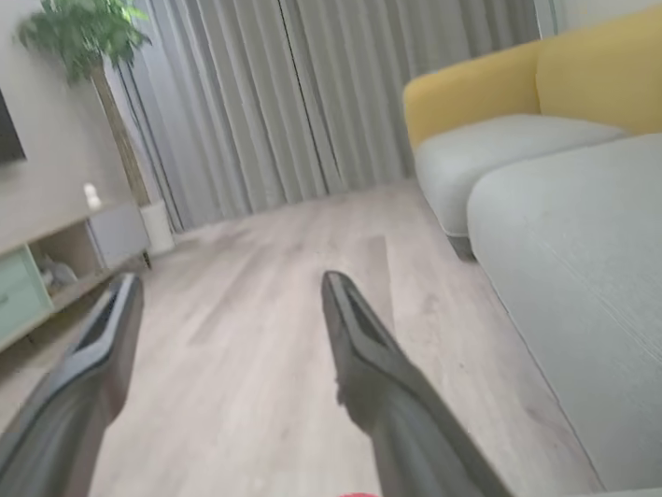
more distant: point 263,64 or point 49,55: Point 263,64
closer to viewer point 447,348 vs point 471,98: Point 447,348
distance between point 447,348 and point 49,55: 9.6 feet
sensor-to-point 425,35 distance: 10.8 feet
